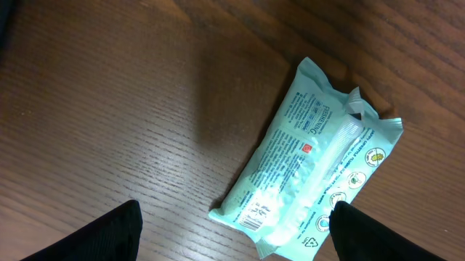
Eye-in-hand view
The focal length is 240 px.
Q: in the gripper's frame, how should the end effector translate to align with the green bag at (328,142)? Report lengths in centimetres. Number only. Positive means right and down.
(6.0, -0.1)

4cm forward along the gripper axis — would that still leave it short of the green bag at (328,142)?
yes

